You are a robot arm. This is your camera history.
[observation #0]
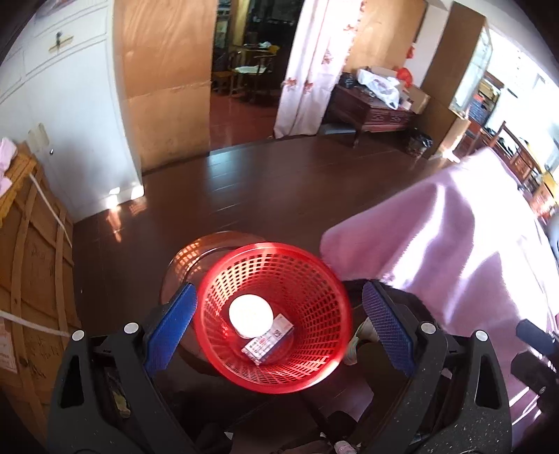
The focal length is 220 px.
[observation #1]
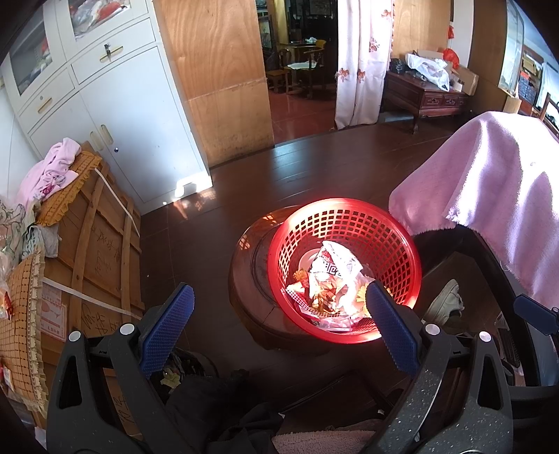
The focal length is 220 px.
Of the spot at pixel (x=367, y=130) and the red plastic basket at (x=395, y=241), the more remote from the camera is the spot at pixel (x=367, y=130).
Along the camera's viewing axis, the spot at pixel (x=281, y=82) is 2.6 meters out.
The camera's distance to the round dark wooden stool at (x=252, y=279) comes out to 0.4 meters.
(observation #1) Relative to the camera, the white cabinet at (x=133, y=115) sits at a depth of 0.7 meters.
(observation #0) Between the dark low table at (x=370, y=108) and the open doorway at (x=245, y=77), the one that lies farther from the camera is the open doorway.
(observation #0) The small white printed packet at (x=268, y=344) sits 0.3 meters from the camera.
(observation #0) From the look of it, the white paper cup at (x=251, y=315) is 0.3 meters from the camera.
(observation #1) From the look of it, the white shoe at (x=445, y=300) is 0.5 meters from the camera.
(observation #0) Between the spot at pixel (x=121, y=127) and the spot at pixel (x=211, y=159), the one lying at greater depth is the spot at pixel (x=211, y=159).
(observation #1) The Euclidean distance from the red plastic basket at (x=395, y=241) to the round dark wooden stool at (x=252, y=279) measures 0.3 meters.
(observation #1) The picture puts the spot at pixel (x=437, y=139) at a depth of 1.4 meters.
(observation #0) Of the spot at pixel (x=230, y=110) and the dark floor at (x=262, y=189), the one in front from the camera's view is the dark floor at (x=262, y=189).
